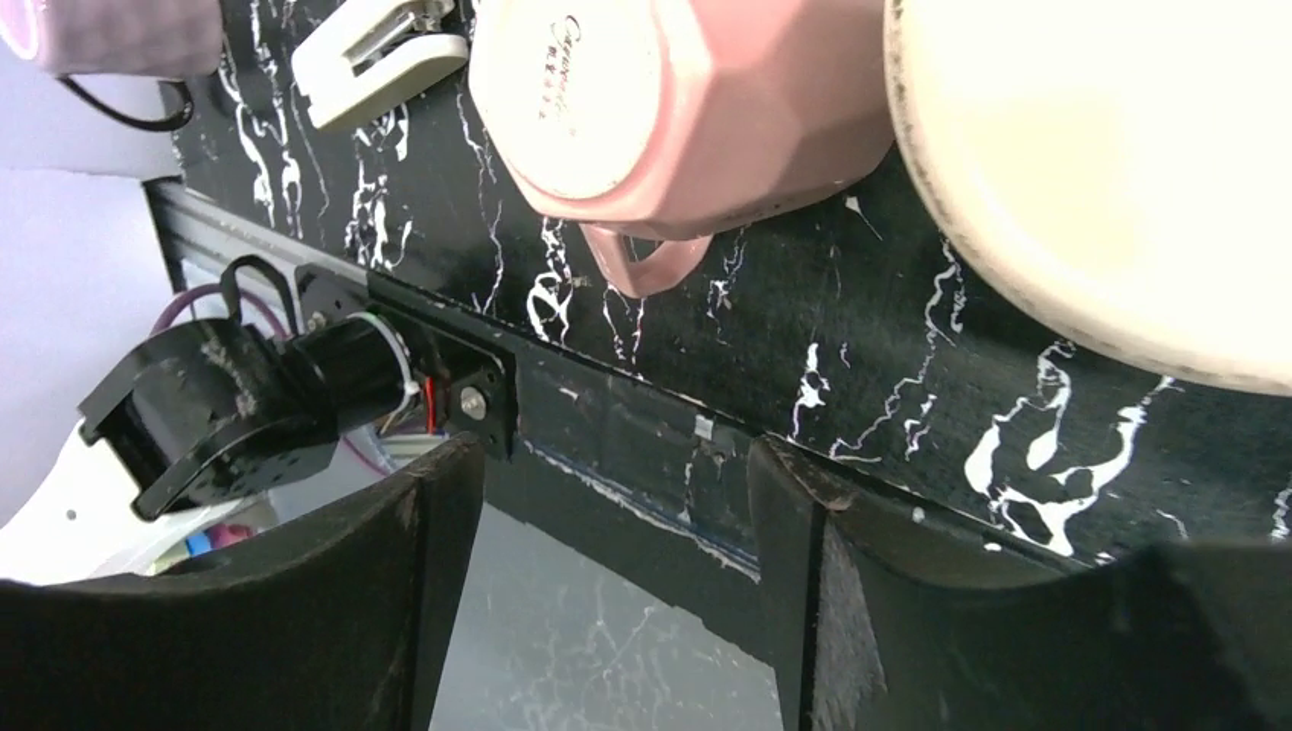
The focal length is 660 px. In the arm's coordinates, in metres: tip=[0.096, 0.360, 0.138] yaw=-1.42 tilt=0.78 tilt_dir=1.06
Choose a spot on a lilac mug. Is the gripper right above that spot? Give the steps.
Lilac mug: at (78, 37)
Where the gripper would land: (826, 311)
Offset right in the picture ≈ -0.393 m
Offset up in the picture ≈ 0.094 m
Picture right, in the arm's axes = (cos(yaw), sin(yaw)) = (cos(-1.42), sin(-1.42)) = (0.150, -0.989)
Picture up, in the arm's axes = (-sin(yaw), cos(yaw)) = (0.989, 0.150)
Move = offset right * picture right + offset up * picture up = -0.393 * (0.150, -0.989) + 0.094 * (0.989, 0.150) = (0.034, 0.403) m
Goal = tip + move = (0.096, 0.360) + (0.034, 0.403) = (0.130, 0.763) m
Length of the move = sqrt(0.034^2 + 0.403^2) = 0.404 m
Lined up (within 0.02 m)? 0.404 >= 0.02, so no
